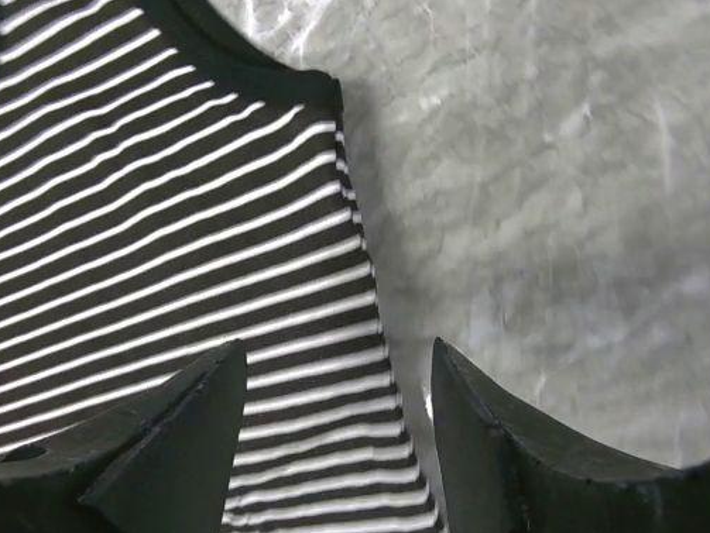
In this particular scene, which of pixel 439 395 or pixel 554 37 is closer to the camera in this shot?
pixel 439 395

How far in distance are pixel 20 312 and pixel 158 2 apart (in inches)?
5.90

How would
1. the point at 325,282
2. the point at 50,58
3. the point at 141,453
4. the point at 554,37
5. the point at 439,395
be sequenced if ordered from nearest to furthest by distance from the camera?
the point at 141,453
the point at 439,395
the point at 554,37
the point at 325,282
the point at 50,58

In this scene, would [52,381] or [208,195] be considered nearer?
[208,195]

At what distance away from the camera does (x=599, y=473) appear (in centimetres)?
6.4

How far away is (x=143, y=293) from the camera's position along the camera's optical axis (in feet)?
0.768

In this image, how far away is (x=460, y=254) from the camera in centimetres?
20.0

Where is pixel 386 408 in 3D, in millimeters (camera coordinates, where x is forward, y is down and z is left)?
(213, 55, -12)

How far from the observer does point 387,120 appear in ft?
0.659

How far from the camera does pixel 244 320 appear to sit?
0.224 metres

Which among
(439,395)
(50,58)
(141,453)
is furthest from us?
(50,58)

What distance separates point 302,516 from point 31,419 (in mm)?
139

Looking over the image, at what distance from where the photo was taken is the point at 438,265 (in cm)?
20.2

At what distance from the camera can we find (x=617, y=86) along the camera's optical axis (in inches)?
7.11

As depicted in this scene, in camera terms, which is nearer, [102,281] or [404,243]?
[404,243]

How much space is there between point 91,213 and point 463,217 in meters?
0.155

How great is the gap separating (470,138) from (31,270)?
0.198 m

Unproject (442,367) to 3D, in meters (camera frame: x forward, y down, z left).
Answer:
(0.127, 0.023, -0.020)

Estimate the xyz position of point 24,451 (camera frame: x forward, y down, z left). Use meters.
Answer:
(0.077, 0.026, 0.047)

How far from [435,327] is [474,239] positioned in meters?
0.036

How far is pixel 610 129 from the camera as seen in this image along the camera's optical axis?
183 millimetres

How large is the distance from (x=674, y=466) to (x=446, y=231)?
0.373 feet

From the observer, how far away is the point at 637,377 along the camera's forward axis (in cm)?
18.9
